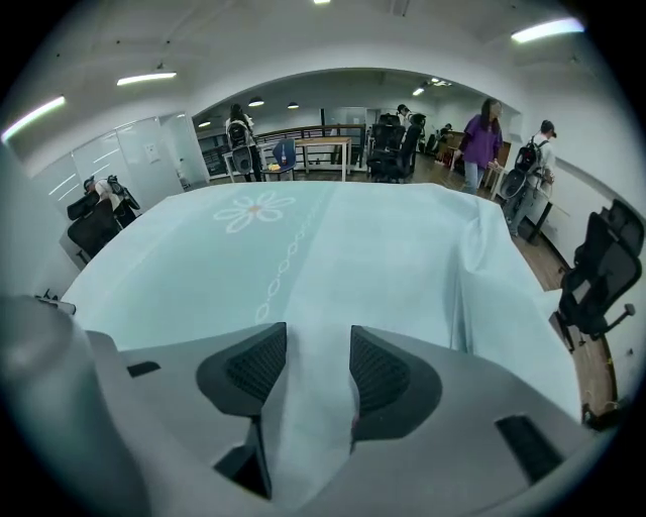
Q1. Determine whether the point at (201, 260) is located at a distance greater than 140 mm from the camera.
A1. yep

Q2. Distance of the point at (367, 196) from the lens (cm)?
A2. 28.2 cm

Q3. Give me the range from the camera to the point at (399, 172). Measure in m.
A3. 1.736 m

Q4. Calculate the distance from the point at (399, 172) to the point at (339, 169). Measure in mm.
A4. 1676 mm

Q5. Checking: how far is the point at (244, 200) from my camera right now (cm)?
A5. 32.3 cm

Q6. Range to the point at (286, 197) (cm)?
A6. 31.2 cm

